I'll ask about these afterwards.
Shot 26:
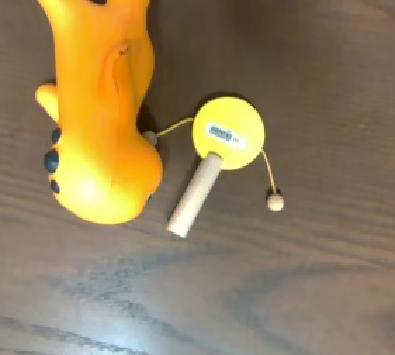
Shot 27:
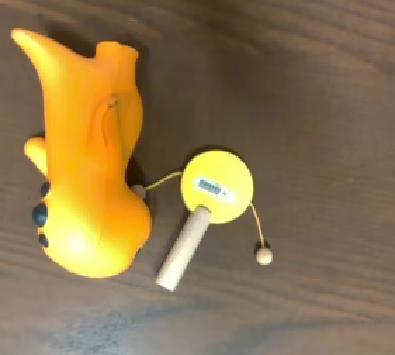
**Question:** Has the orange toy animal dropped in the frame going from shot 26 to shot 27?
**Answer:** yes

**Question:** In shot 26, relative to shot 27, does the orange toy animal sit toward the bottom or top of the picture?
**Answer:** top

